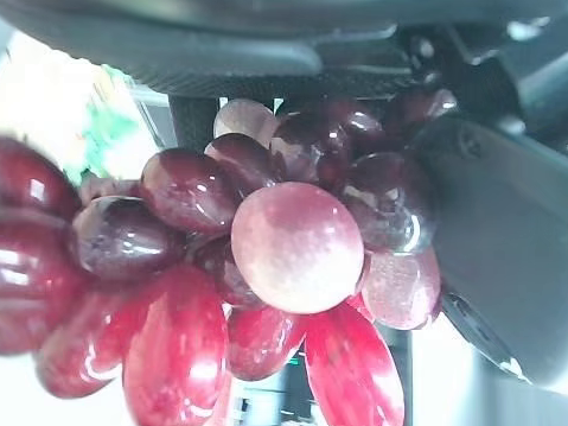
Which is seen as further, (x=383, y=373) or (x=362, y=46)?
(x=383, y=373)

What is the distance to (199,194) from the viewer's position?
6.5 cm

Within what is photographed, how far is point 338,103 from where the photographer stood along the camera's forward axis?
0.075m

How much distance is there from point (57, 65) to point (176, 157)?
57.6 centimetres

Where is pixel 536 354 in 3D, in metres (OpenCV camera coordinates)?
(0.041, 0.023, 0.060)

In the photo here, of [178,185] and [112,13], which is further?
[178,185]

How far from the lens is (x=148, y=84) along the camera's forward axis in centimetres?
6.8

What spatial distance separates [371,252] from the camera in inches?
2.66

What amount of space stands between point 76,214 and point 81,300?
0.66 inches

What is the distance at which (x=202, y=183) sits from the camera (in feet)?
0.216

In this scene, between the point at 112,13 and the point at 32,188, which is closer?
the point at 112,13

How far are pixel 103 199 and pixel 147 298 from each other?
2.0cm

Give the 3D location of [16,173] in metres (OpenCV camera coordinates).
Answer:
(-0.050, -0.007, 0.066)

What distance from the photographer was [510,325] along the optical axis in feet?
0.203

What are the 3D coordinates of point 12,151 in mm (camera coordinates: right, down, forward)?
(-52, -12, 67)

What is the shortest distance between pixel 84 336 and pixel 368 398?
0.056 m

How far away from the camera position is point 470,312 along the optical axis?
0.069m

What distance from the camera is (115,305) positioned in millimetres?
65

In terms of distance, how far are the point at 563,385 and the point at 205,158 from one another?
7.2cm

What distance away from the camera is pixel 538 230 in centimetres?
5.0
